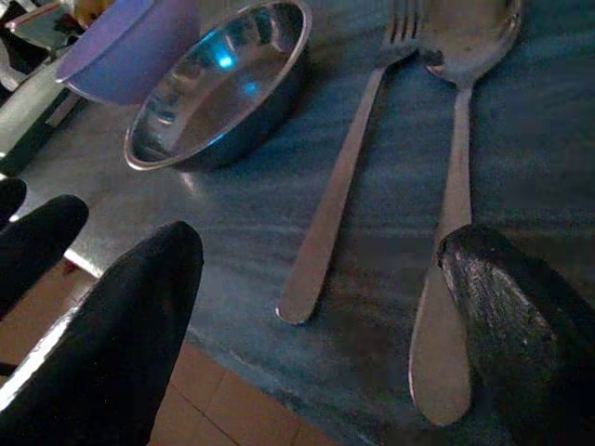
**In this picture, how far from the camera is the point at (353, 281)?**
approximately 0.130 meters

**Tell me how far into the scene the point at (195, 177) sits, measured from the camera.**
approximately 0.232 meters

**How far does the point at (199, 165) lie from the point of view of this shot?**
approximately 0.207 meters

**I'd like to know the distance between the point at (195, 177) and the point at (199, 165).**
approximately 0.027 meters

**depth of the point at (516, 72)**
approximately 0.137 meters

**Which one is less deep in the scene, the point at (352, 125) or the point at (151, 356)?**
the point at (151, 356)

